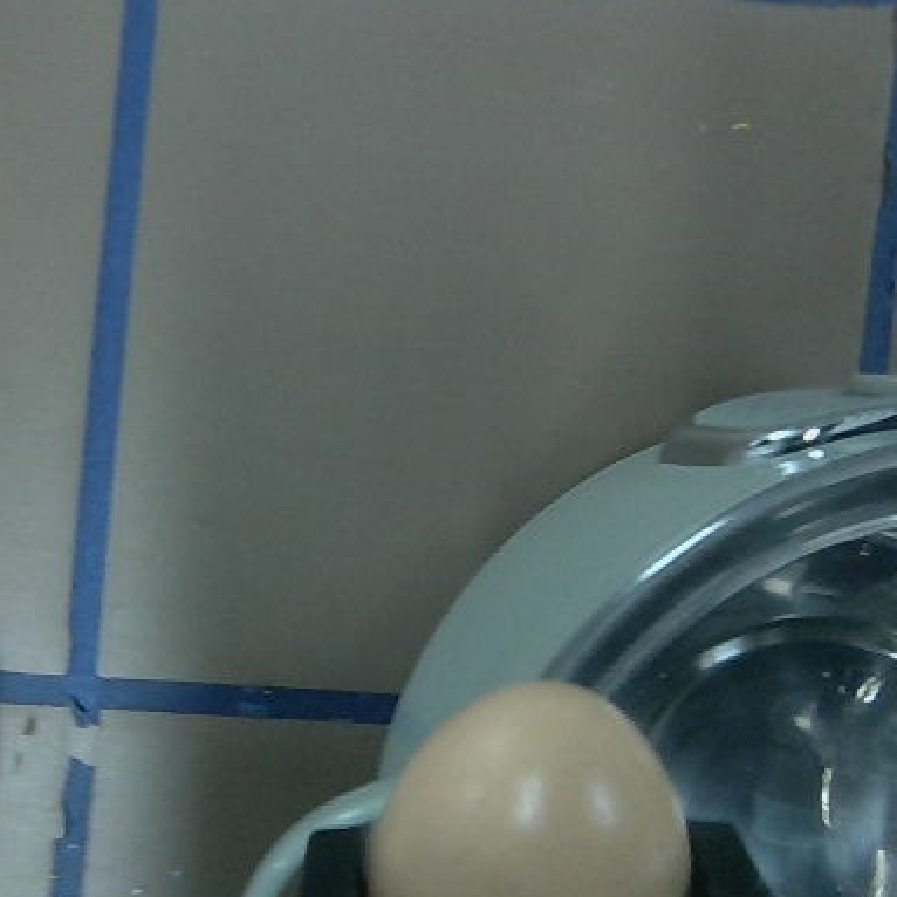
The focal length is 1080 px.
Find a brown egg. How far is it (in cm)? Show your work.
Position in the image: (530, 841)
Endpoints: (368, 872), (687, 872)
Span in the image = 687 - 368 = 319 px
True span ~ 4.2 cm
Depth = focal length * true span / span in the image = 1080 * 4.2 / 319 = 14.2 cm
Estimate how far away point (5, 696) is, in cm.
33.3
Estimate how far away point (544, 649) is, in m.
0.225
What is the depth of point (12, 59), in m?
0.326
